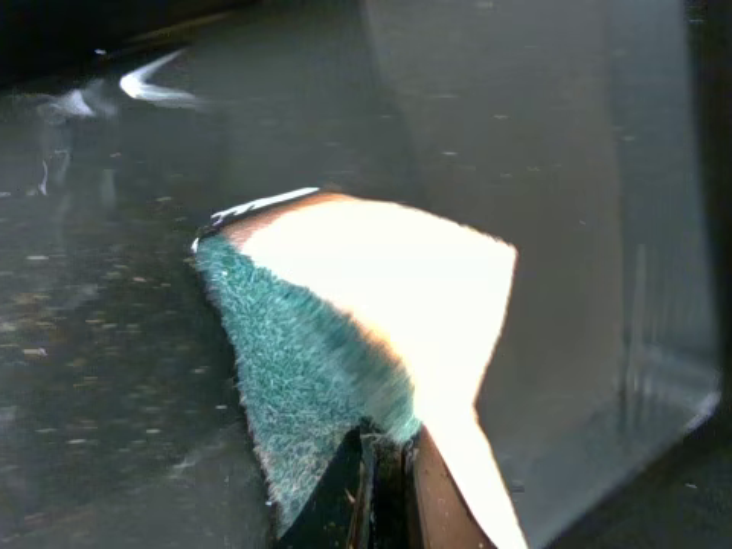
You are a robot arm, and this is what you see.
<question>How far is the sponge at [362, 305] displaced sideways from the gripper fingers (centimetres)?</question>
<answer>0.5 cm left.</answer>
<question>Ignoring left-right and up-down, how far ahead of the fingers along the approach axis is the sponge at [362, 305] (centimetres)?</question>
<answer>2.2 cm.</answer>
